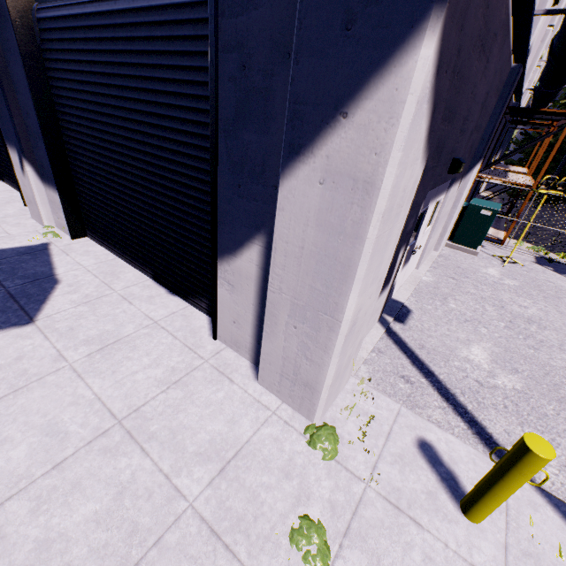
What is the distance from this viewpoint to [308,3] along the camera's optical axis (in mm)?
1897

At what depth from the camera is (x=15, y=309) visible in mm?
4559

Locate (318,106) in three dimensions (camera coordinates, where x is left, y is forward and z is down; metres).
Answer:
(-0.26, 2.09, -1.30)

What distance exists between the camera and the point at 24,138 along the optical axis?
6191 mm

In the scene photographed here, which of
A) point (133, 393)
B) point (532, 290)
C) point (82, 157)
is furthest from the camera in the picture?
point (532, 290)

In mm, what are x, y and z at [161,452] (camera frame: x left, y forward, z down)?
(1284, 2988, 1788)

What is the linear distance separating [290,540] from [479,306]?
21.3 feet

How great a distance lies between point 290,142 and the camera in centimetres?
233

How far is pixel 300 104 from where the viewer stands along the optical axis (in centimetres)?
217

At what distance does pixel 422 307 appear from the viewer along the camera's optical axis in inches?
251

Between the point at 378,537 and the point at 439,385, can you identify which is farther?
the point at 439,385

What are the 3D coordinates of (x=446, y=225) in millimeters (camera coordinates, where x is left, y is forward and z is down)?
(-5140, 8914, -1797)

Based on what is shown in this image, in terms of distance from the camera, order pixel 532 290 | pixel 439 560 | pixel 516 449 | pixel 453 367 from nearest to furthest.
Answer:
1. pixel 516 449
2. pixel 439 560
3. pixel 453 367
4. pixel 532 290

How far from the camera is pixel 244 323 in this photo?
12.9 ft

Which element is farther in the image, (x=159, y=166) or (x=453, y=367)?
(x=453, y=367)

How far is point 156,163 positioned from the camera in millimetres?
4312

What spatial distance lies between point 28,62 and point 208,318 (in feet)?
18.6

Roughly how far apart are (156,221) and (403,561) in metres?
5.36

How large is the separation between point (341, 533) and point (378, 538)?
1.10 feet

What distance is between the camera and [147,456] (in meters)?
2.94

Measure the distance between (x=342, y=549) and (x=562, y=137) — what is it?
12.5m

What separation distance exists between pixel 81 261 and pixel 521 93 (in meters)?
15.4

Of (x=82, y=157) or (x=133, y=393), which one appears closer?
(x=133, y=393)
